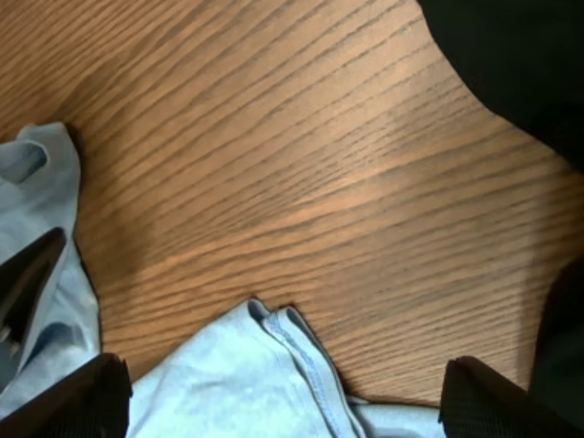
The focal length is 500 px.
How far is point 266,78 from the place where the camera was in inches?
10.04

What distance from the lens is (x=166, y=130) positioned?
0.28 m

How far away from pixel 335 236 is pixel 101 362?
0.19 m

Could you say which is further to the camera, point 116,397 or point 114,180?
point 114,180

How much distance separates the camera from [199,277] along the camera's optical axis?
12.08 inches

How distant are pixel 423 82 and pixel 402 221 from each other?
2.77 inches

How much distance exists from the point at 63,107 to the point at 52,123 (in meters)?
0.01

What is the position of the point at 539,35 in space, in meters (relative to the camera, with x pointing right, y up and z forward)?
(0.098, 0.073, 0.194)

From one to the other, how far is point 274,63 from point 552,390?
21.0 centimetres

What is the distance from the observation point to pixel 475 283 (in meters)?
0.26

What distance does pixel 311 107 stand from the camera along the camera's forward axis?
0.829 feet

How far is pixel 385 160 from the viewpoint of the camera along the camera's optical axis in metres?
0.25

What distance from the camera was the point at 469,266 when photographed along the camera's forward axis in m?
0.25

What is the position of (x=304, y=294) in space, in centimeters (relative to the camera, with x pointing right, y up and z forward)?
(0.7, -4.3, 28.8)

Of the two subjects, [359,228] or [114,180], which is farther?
[114,180]

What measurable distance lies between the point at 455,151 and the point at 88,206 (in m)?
0.23

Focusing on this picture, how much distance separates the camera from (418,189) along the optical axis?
249 millimetres

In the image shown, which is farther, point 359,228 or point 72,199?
point 72,199

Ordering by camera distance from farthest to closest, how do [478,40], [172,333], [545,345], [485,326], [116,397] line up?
[172,333]
[485,326]
[545,345]
[478,40]
[116,397]

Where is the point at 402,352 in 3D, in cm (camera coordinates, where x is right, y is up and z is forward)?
(6.2, -7.4, 28.0)

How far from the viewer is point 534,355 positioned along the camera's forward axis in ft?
0.84

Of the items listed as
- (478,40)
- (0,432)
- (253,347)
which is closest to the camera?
(0,432)

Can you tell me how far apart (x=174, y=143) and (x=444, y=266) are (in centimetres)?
16.5
